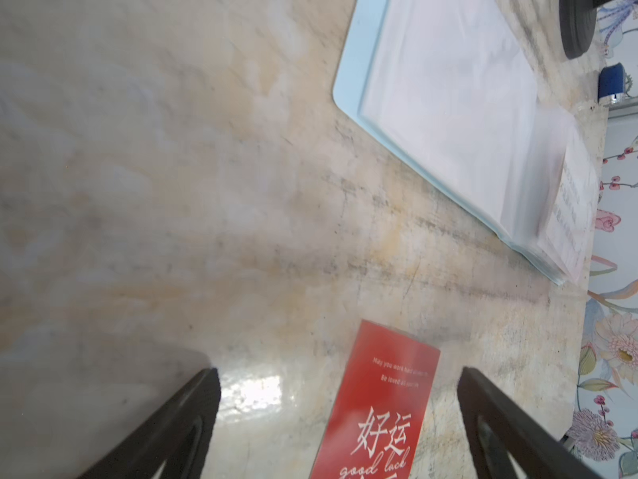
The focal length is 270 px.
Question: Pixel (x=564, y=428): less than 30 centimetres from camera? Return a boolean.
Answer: false

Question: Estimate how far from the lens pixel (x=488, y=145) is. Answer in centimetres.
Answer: 21.1

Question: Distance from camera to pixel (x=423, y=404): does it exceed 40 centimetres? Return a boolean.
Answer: false

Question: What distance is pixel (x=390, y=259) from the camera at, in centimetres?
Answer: 15.4

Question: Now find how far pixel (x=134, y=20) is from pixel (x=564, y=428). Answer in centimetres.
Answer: 79.1

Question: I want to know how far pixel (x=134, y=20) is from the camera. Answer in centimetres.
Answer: 8.1

